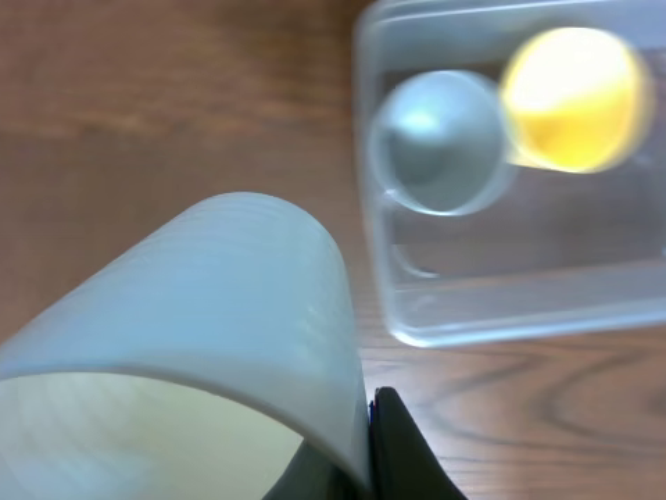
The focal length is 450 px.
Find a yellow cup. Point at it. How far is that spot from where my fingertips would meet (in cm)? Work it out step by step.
Where the fingertips would meet: pixel (350, 410), depth ≈ 9.5 cm
Yellow cup: pixel (577, 88), depth ≈ 25.5 cm
Ahead = object depth − fingertip depth = 25.5 − 9.5 = 16.0 cm
Right of the fingertips ≈ 12.8 cm
Down from the fingertips ≈ -12.6 cm
Straight-line distance = √(ahead² + right² + down²) = √(16.0² + 12.8² + (-12.6)²) = 24.1 cm
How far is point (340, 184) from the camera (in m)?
0.332
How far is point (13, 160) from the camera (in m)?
0.317
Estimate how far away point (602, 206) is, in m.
0.344
